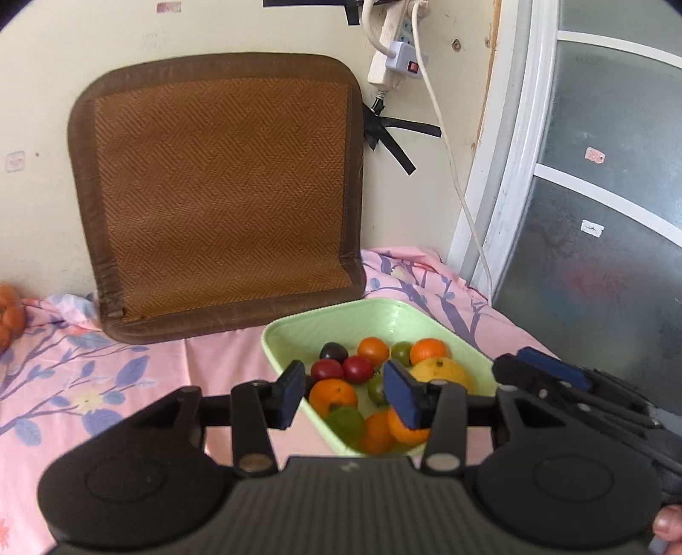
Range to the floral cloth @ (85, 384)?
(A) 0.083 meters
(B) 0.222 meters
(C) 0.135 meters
(B)

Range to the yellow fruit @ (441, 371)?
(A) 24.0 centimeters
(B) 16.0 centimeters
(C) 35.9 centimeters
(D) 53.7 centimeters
(A)

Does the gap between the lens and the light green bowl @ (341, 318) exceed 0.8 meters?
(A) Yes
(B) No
(B)

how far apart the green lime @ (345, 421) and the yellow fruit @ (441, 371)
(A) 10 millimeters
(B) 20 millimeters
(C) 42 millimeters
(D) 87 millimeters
(D)

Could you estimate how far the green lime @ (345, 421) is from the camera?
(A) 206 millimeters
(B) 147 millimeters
(A)

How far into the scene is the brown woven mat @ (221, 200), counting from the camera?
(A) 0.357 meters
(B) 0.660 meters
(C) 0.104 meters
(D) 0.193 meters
(A)

